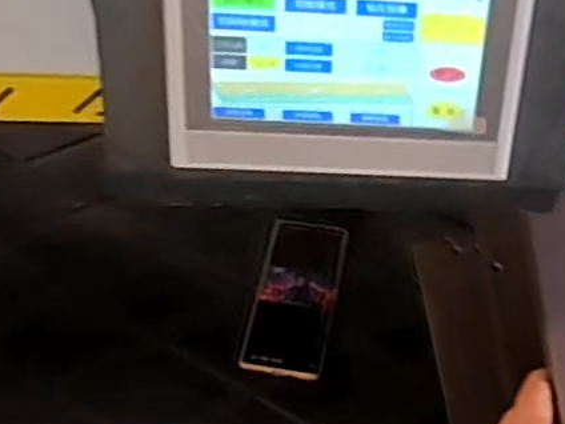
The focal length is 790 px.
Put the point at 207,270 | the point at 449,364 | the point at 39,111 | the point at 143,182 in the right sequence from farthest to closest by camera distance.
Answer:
1. the point at 207,270
2. the point at 449,364
3. the point at 39,111
4. the point at 143,182

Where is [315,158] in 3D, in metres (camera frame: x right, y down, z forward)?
(0.021, -0.033, 0.488)

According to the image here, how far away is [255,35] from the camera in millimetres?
443

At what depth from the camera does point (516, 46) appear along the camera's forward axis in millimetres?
432

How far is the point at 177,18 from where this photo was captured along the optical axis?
0.438 m

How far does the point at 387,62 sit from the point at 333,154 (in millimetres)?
70

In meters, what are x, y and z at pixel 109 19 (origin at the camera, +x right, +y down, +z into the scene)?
(-0.094, -0.107, 0.448)

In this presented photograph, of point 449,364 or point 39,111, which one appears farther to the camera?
point 449,364

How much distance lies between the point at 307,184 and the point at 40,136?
0.520 meters

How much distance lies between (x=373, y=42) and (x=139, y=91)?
0.451 ft

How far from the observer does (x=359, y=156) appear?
19.03 inches

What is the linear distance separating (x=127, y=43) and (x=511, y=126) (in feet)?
0.742

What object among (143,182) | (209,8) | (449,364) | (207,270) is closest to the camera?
(209,8)

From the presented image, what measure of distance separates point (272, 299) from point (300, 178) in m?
0.310

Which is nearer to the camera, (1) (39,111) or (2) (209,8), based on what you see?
(2) (209,8)

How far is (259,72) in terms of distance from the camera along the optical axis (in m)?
0.453

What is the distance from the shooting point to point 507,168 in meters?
0.467

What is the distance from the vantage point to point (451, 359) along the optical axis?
0.700 m

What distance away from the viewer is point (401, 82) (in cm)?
45.1

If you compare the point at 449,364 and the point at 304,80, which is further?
the point at 449,364

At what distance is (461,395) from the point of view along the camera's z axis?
0.685m

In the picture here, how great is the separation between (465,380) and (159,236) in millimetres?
350

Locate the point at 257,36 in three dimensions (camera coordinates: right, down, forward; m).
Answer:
(-0.013, -0.099, 0.444)
